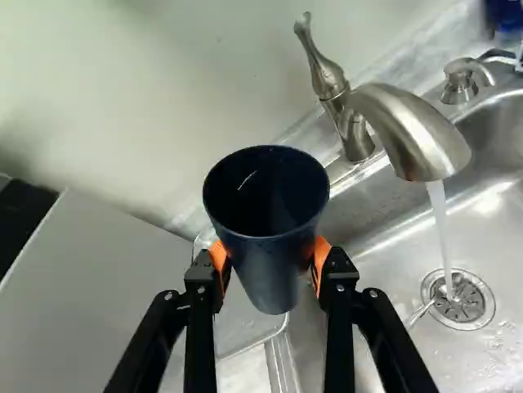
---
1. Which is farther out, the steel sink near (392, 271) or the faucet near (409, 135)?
the steel sink
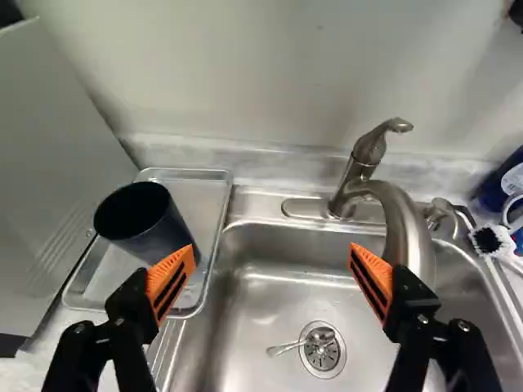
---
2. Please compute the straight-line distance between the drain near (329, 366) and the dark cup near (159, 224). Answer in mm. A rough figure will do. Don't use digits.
four hundred ninety-eight millimetres
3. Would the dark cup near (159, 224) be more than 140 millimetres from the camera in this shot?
yes
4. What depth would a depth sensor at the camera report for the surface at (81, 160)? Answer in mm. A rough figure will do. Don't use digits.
three hundred thirty-two millimetres
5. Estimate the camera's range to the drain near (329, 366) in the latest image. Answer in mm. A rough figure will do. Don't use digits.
four hundred fifty-three millimetres
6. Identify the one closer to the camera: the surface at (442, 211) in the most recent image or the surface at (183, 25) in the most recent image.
the surface at (183, 25) in the most recent image
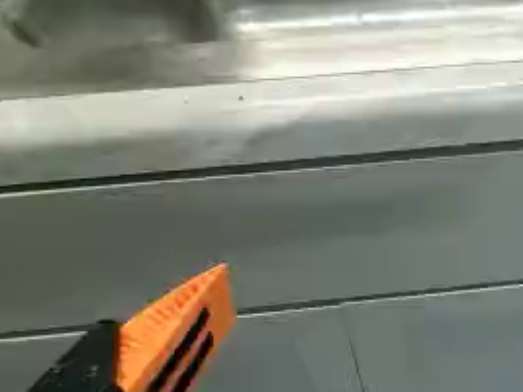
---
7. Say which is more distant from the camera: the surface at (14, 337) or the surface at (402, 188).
the surface at (14, 337)
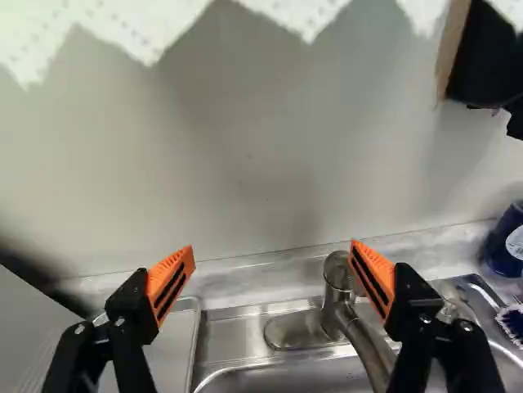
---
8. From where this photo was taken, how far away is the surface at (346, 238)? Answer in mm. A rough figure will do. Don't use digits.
three hundred eighty-one millimetres
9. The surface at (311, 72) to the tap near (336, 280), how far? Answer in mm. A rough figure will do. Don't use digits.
two hundred forty-four millimetres
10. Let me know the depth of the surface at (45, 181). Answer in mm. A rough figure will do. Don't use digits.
two hundred sixty-six millimetres
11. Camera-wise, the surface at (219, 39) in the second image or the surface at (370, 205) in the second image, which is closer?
the surface at (219, 39) in the second image
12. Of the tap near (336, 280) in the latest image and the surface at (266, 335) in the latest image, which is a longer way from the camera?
the surface at (266, 335) in the latest image
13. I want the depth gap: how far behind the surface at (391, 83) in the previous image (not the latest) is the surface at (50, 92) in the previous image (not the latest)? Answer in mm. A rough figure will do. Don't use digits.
fifty-three millimetres
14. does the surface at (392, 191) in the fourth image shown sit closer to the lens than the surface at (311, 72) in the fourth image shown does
no
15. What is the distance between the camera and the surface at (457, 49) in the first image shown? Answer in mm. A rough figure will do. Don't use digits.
three hundred sixty-six millimetres
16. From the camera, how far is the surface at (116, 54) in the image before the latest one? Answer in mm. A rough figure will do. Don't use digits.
two hundred ninety-seven millimetres
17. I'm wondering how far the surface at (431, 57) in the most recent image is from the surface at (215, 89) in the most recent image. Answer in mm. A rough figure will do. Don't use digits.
two hundred thirty-seven millimetres
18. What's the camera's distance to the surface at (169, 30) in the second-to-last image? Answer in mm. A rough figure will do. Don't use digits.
five hundred sixty-four millimetres
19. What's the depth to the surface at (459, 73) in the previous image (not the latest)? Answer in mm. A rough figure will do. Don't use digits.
two hundred twenty-three millimetres
